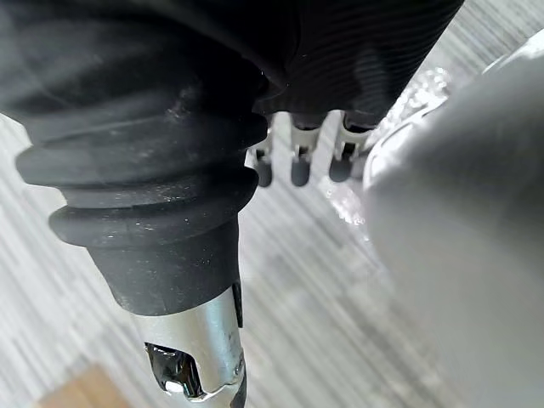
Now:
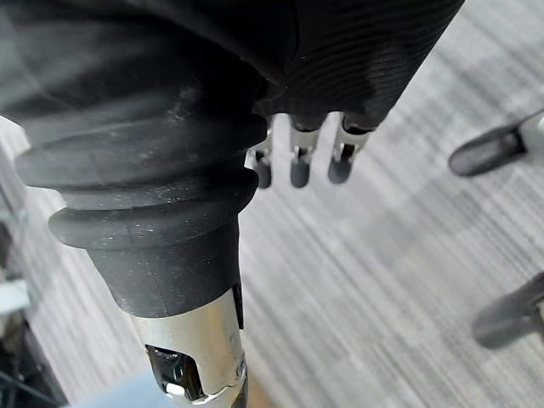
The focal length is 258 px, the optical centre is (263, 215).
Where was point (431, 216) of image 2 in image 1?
[271, 256]
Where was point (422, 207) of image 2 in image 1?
[265, 249]
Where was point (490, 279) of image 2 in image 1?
[312, 306]
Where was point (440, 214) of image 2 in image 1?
[277, 255]
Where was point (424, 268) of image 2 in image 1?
[269, 298]
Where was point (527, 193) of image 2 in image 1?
[332, 241]
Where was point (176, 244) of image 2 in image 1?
on the gripper
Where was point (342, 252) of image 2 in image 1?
hidden
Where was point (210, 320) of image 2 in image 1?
on the gripper
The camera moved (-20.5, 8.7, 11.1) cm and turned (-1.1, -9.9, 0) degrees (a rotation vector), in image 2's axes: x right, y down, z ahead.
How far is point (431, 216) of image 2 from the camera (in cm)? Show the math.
Match in image 1: (271, 256)
Lens distortion: small
Corrected for the turn = (271, 256) rotated by (1.1, 9.9, 0) degrees = (316, 252)
Disparity in x = 316 - 431 = -115 px
Pixels from centre = 316 - 263 = 53 px
Depth = (focal length · move right - pixels from centre · move ahead) / disparity = (258 · (-20.5) - 53 · 11.1) / (-115) = (-5289 - 588.3) / (-115) = -5877.3 / (-115) = 51.1 cm
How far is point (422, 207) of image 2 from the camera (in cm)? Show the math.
Match in image 1: (265, 249)
Lens distortion: small
Corrected for the turn = (265, 249) rotated by (1.1, 9.9, 0) degrees = (310, 244)
Disparity in x = 310 - 422 = -112 px
Pixels from centre = 310 - 263 = 47 px
Depth = (focal length · move right - pixels from centre · move ahead) / disparity = (258 · (-20.5) - 47 · 11.1) / (-112) = (-5289 - 521.7) / (-112) = -5810.7 / (-112) = 51.9 cm
